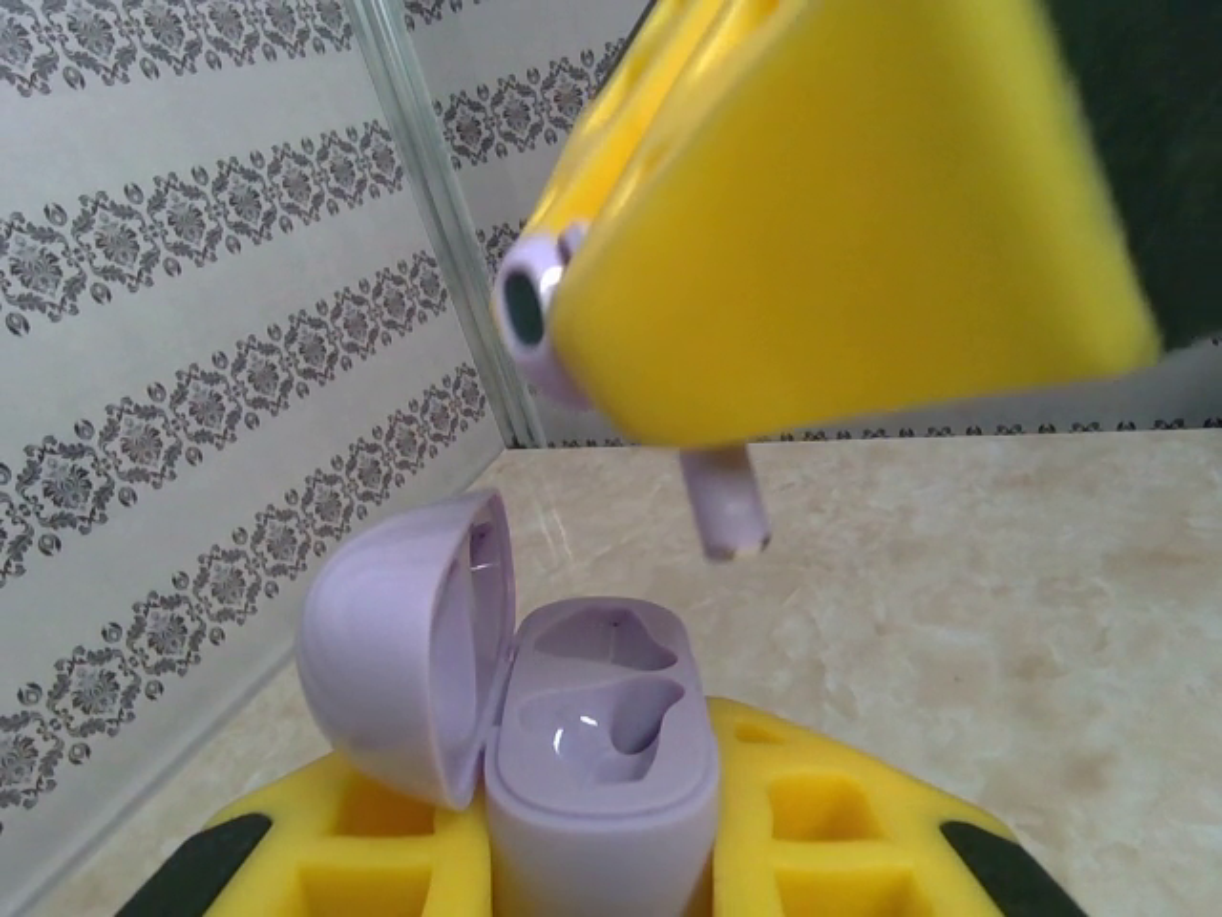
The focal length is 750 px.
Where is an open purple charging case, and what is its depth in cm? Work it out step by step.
Position in the image: (600, 765)
Opposite edges: (349, 543), (705, 861)
Size in pixels = √((705 − 349)² + (861 − 543)²) = 477 px
True size ≈ 4.0 cm
Depth = focal length × true size / size in pixels = 750 × 4.0 / 477 = 6.3 cm
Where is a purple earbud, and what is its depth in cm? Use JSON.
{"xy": [724, 505], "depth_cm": 6.6}
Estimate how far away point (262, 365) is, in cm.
64.2
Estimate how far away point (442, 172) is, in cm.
79.1
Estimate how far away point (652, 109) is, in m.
0.069
